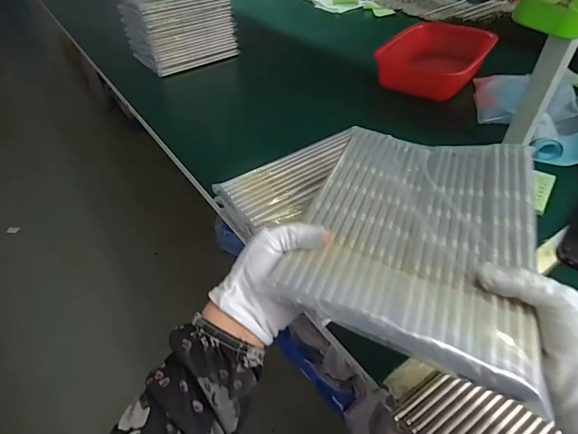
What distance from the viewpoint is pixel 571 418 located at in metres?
0.240

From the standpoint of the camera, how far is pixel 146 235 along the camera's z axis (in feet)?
7.086

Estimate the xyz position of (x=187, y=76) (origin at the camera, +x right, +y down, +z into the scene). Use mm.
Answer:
(-279, -387, 1030)

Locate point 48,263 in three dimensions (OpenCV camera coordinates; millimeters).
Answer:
(-1091, 209, 1725)

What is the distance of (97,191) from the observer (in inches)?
77.48

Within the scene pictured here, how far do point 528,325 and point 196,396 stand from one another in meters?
0.226

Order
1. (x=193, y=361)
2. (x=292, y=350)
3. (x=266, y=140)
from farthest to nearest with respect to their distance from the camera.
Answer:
(x=266, y=140) → (x=292, y=350) → (x=193, y=361)

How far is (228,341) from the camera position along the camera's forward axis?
286 millimetres

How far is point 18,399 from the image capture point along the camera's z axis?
5.097ft

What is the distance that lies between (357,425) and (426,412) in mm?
390

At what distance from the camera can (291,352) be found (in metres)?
1.055

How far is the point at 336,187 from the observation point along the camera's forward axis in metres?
0.361

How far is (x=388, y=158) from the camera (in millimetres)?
402

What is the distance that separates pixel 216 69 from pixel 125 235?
1.311 metres

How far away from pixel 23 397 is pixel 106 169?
1.133m

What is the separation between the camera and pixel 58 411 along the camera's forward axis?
1.641 meters

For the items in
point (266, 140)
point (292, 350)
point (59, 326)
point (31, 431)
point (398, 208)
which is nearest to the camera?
point (398, 208)

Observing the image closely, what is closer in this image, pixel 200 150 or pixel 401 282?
pixel 401 282

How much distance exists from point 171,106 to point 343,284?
36.02 inches

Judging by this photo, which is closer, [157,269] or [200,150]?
[200,150]

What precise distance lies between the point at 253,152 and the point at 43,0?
4.917 feet

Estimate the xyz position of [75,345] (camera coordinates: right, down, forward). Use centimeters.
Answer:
(-98.0, 58.5, 176.8)

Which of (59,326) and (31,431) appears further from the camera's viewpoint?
(59,326)
